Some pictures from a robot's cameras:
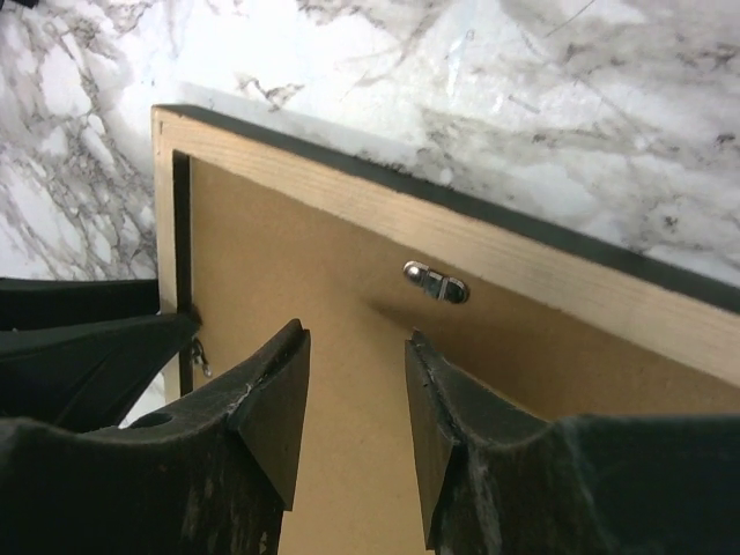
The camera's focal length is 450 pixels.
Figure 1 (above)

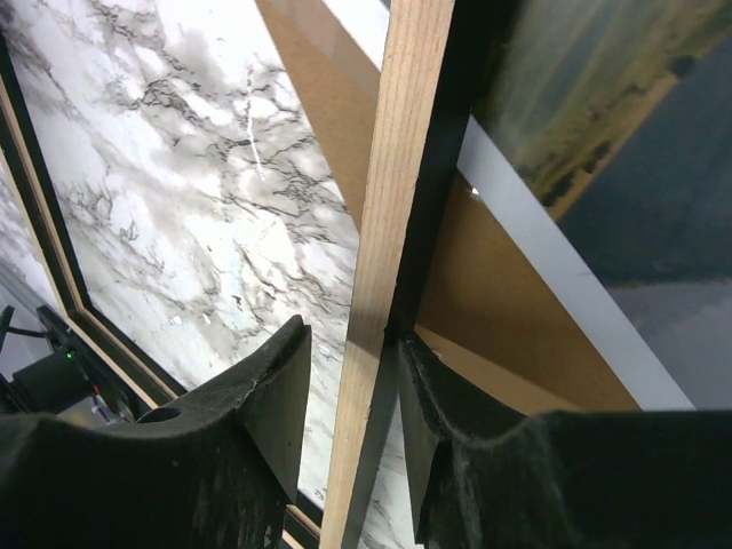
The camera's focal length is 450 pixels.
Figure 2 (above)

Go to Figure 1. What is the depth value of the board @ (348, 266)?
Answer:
164 mm
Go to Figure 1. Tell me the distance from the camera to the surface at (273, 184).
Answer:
159 mm
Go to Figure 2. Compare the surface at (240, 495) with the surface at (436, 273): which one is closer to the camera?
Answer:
the surface at (240, 495)
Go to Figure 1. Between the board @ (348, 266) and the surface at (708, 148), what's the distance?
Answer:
109 mm
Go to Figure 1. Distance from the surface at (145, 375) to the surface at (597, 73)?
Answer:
219 mm
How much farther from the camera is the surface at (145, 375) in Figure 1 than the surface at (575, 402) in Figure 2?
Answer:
83 mm
